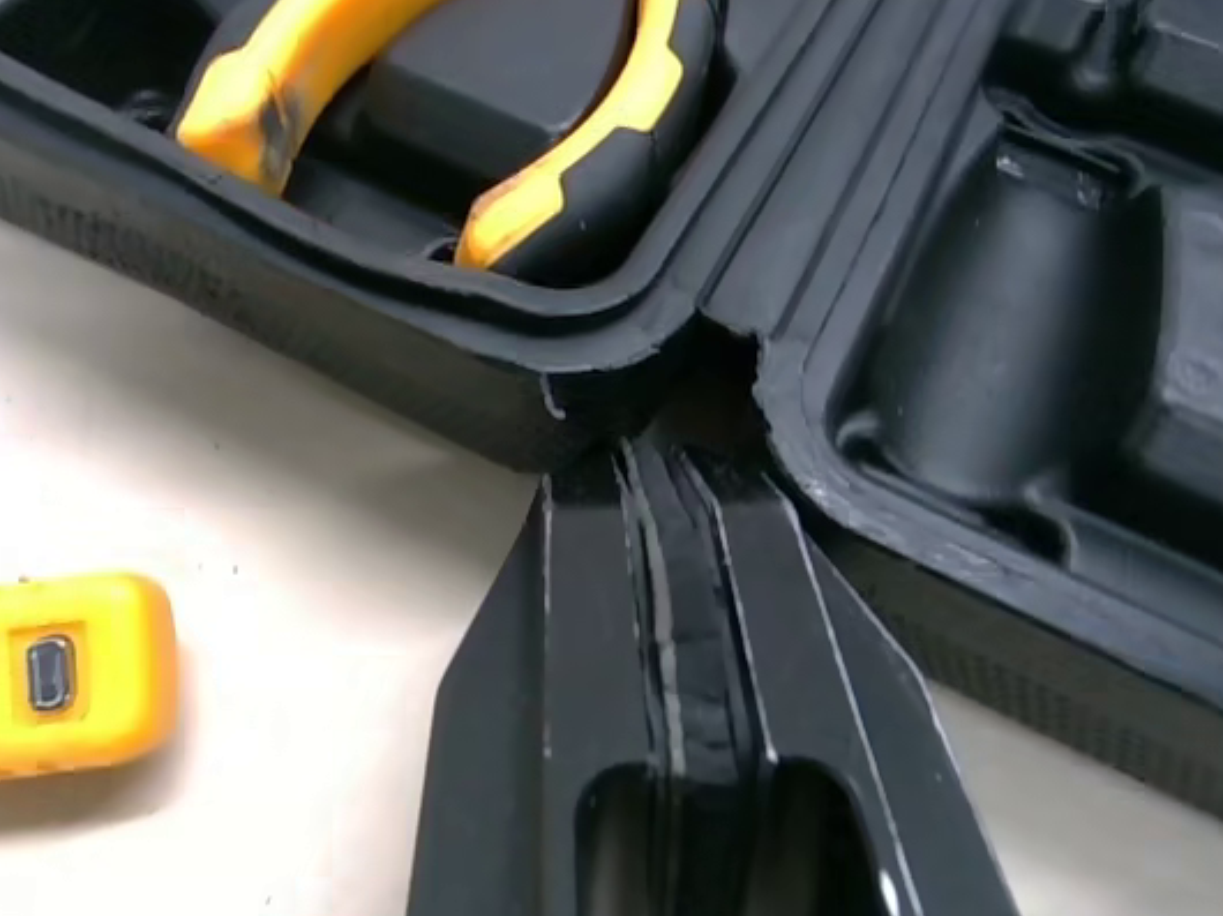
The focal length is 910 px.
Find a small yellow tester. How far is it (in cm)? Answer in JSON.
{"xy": [5, 677], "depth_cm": 8.3}
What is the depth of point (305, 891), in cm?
8.9
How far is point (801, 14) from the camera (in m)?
0.109
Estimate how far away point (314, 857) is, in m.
0.091
